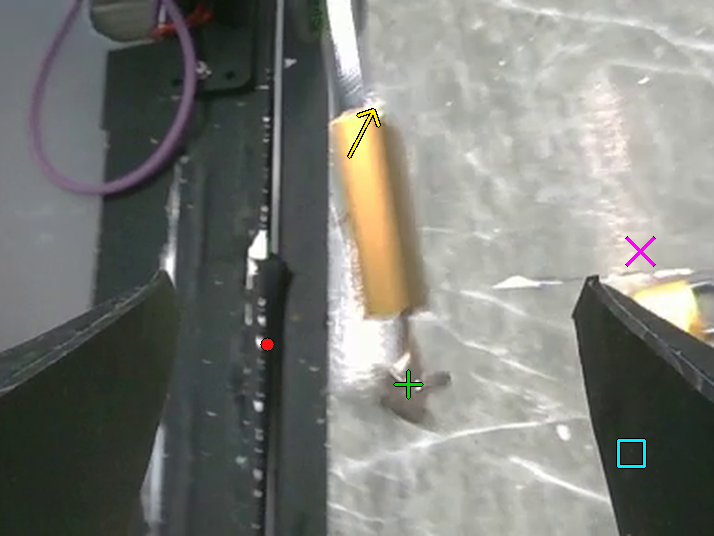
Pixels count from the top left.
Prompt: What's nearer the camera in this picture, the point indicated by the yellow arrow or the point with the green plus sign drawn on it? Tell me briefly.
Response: Looks like the point indicated by the yellow arrow.

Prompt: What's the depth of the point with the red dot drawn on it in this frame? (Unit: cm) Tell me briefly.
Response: 45.6 cm from the camera.

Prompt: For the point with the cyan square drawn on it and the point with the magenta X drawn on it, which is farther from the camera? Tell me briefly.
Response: My answer is the point with the magenta X drawn on it.

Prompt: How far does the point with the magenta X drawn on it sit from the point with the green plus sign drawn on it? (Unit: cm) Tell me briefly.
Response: ~15.5 cm

